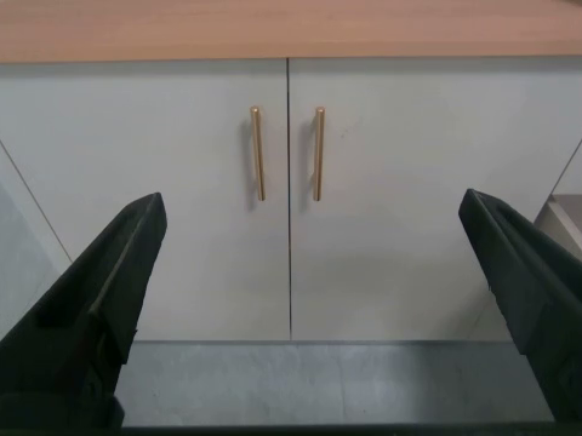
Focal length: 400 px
Depth estimate for the spot at pixel (275, 45), please.
Roughly 446 millimetres

Which sits further from the lens, the spot at pixel (334, 412) or the spot at pixel (212, 181)?
The spot at pixel (334, 412)

What is the depth value of the spot at pixel (165, 390)?
Roughly 947 millimetres

If I'm looking through this camera, how far away is the spot at pixel (23, 86)?
Roughly 492 millimetres

Give me the direct distance from the spot at pixel (331, 26) to the spot at pixel (258, 99).
Roughly 126 millimetres

